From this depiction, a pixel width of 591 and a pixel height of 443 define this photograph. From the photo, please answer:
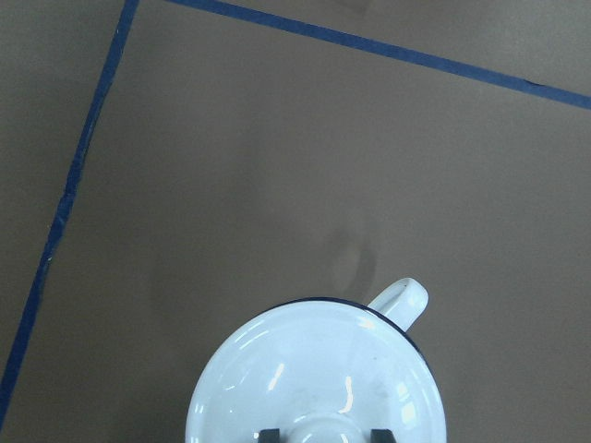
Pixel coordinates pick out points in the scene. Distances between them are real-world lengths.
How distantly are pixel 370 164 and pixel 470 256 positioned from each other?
0.09 metres

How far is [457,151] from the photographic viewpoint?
0.30 m

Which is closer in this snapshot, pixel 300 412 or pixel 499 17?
pixel 300 412

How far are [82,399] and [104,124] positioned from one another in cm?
18.8

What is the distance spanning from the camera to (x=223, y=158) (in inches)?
11.90

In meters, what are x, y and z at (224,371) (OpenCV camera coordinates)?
(-0.029, 0.061, 0.176)

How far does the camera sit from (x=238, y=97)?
12.08 inches

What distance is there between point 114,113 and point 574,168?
12.99 inches

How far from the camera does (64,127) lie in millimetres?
306

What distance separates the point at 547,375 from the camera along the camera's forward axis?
0.29m

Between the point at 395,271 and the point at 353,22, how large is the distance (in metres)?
0.18

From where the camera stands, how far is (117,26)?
0.31m

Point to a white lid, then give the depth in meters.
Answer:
(314, 378), 0.175 meters

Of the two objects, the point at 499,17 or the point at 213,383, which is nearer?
the point at 213,383

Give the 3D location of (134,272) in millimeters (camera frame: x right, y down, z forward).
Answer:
(-110, 34, 292)

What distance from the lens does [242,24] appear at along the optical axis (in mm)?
313

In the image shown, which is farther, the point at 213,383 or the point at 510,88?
the point at 510,88

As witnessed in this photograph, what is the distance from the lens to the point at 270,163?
0.30 m
